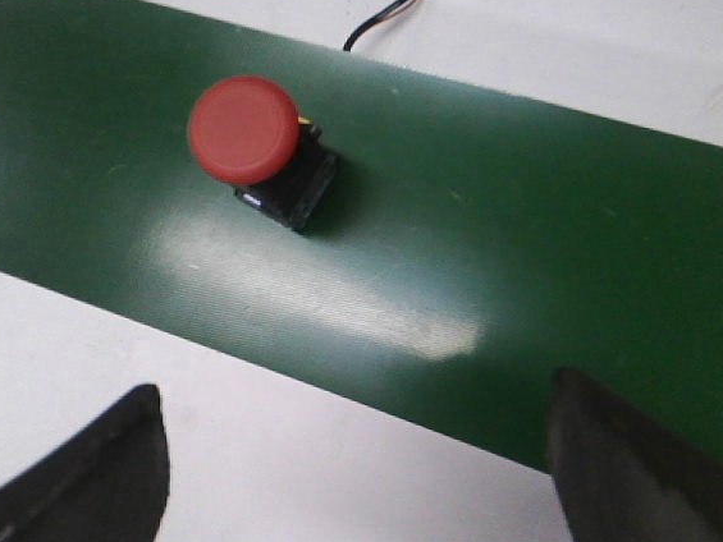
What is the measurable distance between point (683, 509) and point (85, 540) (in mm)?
73

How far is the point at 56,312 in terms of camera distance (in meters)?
0.361

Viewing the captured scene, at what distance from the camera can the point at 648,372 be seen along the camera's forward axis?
0.250 metres

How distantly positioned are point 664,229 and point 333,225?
135 millimetres

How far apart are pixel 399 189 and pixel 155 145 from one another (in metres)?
0.116

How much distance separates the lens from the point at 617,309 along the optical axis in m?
0.254

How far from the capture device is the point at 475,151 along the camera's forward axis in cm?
27.0

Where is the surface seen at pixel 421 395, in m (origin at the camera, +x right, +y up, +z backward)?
(0.025, -0.051, -0.259)

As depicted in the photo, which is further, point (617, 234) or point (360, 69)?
point (360, 69)

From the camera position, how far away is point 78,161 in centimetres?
29.4

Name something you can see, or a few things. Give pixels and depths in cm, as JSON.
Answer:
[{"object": "red button", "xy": [254, 142], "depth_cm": 17.9}]

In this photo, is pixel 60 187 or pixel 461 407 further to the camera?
pixel 60 187

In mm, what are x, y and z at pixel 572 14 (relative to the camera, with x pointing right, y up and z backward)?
(116, 141, -346)

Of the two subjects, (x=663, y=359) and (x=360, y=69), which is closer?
(x=663, y=359)

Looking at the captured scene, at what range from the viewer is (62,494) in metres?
0.078

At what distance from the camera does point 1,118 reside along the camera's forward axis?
304 mm

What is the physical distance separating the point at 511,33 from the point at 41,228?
0.263 metres

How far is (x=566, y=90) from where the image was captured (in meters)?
0.340
